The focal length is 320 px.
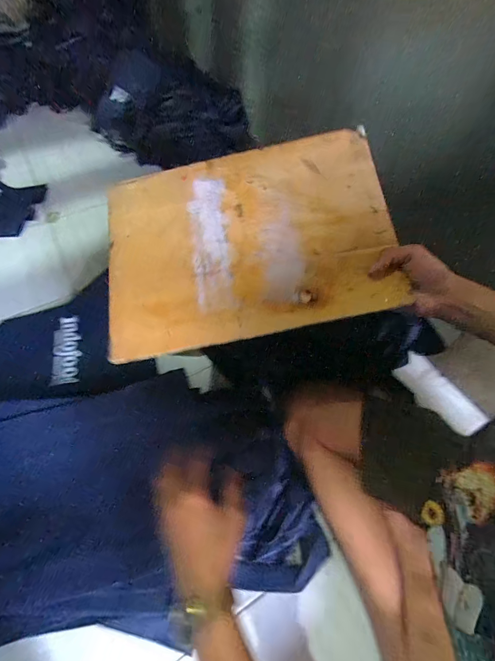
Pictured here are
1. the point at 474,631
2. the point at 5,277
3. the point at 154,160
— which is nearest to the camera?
the point at 474,631

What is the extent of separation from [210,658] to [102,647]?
0.482 meters

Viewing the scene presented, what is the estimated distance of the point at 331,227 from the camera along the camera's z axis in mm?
436

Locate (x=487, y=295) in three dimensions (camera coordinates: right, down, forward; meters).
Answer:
(0.288, -0.044, 0.389)

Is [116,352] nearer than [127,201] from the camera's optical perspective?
Yes

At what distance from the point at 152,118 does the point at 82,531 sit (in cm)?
129.3

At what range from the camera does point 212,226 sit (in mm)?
450

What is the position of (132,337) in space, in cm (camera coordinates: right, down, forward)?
(-15.6, 0.7, 42.8)

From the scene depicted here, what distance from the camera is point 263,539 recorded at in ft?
1.644

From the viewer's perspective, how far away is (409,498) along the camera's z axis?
0.498 meters

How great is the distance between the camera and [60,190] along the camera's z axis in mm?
1168

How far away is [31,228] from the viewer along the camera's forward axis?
3.361 feet

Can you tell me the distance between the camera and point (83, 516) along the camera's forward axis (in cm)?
49.5

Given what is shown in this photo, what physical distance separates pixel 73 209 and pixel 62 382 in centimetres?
70.3

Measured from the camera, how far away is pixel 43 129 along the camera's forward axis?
1590 millimetres

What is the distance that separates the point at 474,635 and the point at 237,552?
30.1 centimetres

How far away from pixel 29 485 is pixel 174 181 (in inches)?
21.35

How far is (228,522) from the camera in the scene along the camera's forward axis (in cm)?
36.4

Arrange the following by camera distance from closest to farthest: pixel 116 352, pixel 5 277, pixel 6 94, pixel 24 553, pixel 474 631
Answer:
pixel 474 631
pixel 116 352
pixel 24 553
pixel 5 277
pixel 6 94

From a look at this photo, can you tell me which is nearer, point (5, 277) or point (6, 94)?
point (5, 277)

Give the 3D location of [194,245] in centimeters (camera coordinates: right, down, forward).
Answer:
(-7.7, -12.3, 45.0)

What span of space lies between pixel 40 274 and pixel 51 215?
12.17 inches

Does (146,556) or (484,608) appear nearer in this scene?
(484,608)
